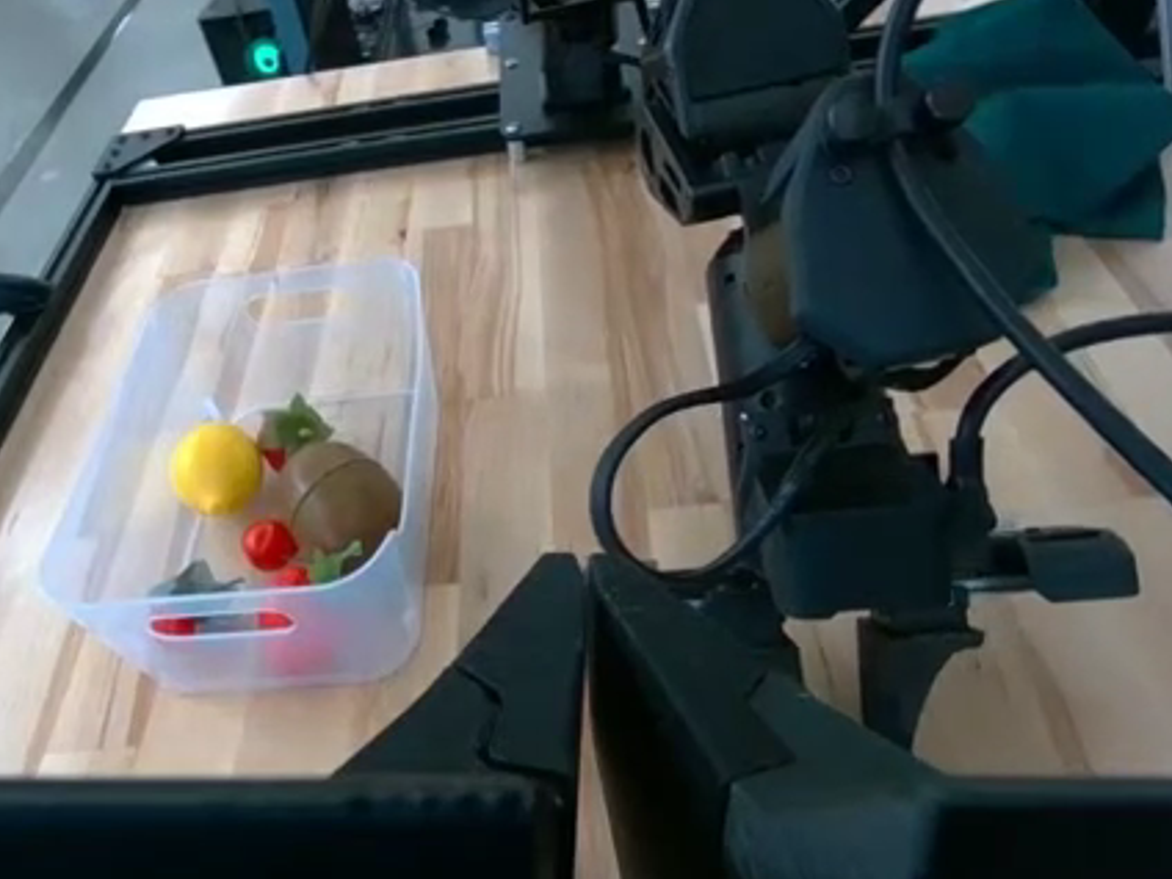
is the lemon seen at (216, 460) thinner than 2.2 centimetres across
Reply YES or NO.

NO.

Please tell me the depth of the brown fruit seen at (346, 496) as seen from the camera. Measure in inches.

Estimated at 15.7 inches.

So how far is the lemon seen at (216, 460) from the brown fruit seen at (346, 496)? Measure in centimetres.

I get 7.0 centimetres.

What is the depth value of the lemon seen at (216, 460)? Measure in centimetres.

About 41.9 centimetres from the camera.

